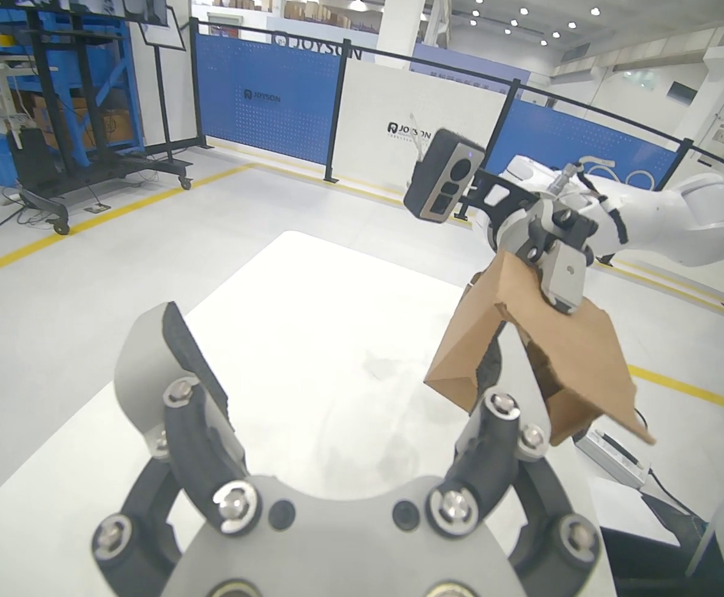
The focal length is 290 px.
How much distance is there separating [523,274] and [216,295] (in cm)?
43.8

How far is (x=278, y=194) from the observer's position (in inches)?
100.37

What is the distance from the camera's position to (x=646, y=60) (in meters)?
3.65

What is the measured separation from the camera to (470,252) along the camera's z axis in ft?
7.92

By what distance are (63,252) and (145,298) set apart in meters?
0.61

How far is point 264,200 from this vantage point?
2.38 meters

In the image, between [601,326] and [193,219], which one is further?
[193,219]

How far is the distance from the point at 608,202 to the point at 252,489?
1.091 ft

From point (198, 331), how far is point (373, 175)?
296.0 cm

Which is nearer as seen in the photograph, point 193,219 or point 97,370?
point 97,370

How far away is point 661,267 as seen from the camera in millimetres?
3025

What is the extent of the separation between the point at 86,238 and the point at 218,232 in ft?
2.28

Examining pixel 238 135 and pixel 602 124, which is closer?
pixel 602 124

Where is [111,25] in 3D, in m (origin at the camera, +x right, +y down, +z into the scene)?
(-1.723, -1.901, 1.774)

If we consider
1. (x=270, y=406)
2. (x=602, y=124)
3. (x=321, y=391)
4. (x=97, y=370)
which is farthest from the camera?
(x=602, y=124)

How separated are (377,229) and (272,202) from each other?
0.88m

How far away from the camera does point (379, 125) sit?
2.75 m

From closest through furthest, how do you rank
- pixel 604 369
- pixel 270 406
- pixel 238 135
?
1. pixel 604 369
2. pixel 270 406
3. pixel 238 135

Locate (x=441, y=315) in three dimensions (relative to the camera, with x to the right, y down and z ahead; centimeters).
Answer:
(15.6, 3.4, 57.6)

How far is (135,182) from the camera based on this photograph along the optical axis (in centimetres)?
214.3

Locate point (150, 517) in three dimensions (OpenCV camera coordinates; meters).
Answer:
(-0.051, 0.053, 0.063)

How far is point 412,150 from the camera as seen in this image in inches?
110.50

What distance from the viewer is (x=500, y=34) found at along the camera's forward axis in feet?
15.32
